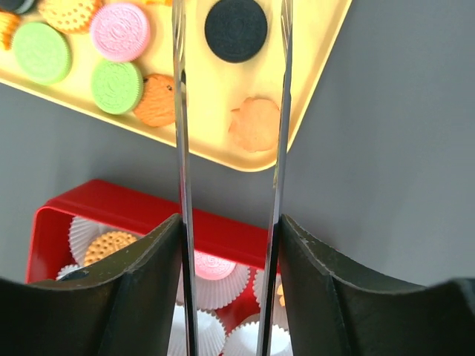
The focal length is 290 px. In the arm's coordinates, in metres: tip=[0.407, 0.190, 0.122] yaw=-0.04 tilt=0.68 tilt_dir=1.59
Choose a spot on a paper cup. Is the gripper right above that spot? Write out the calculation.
Paper cup: pixel (211, 334)
Going straight down, the gripper lands at: (237, 180)
Error right in the image ≈ -0.021 m
Error up in the image ≈ -0.139 m
Image right, in the arm's axes = (cos(yaw), sin(yaw)) = (cos(-0.04), sin(-0.04)) = (0.999, -0.040)
Image up, in the arm's axes = (-sin(yaw), cos(yaw)) = (0.040, 0.999)
Move = error right × image right + error up × image up = -0.021 × (0.999, -0.040) + (-0.139) × (0.040, 0.999) = (-0.027, -0.138) m
New position = tip + move = (0.407, 0.190) + (-0.027, -0.138) = (0.380, 0.052) m
Distance to move = √((-0.027)² + (-0.138)²) = 0.141 m
Lined up (within 0.02 m)? 0.141 ≥ 0.02, so no
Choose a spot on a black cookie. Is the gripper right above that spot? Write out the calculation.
Black cookie: pixel (236, 22)
Going straight down, the gripper lands at: (237, 180)
Error right in the image ≈ -0.001 m
Error up in the image ≈ 0.118 m
Image right, in the arm's axes = (cos(yaw), sin(yaw)) = (cos(-0.04), sin(-0.04)) = (0.999, -0.040)
Image up, in the arm's axes = (-sin(yaw), cos(yaw)) = (0.040, 0.999)
Move = error right × image right + error up × image up = -0.001 × (0.999, -0.040) + 0.118 × (0.040, 0.999) = (0.004, 0.118) m
New position = tip + move = (0.407, 0.190) + (0.004, 0.118) = (0.411, 0.308) m
Distance to move = √(0.004² + 0.118²) = 0.118 m
Lined up (within 0.02 m)? 0.118 ≥ 0.02, so no
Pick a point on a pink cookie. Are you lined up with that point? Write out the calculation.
Pink cookie: pixel (119, 31)
Going straight down, the gripper lands at: (237, 180)
Error right in the image ≈ -0.087 m
Error up in the image ≈ 0.115 m
Image right, in the arm's axes = (cos(yaw), sin(yaw)) = (cos(-0.04), sin(-0.04)) = (0.999, -0.040)
Image up, in the arm's axes = (-sin(yaw), cos(yaw)) = (0.040, 0.999)
Move = error right × image right + error up × image up = -0.087 × (0.999, -0.040) + 0.115 × (0.040, 0.999) = (-0.082, 0.118) m
New position = tip + move = (0.407, 0.190) + (-0.082, 0.118) = (0.325, 0.308) m
Distance to move = √((-0.082)² + 0.118²) = 0.144 m
Lined up (within 0.02 m)? 0.144 ≥ 0.02, so no
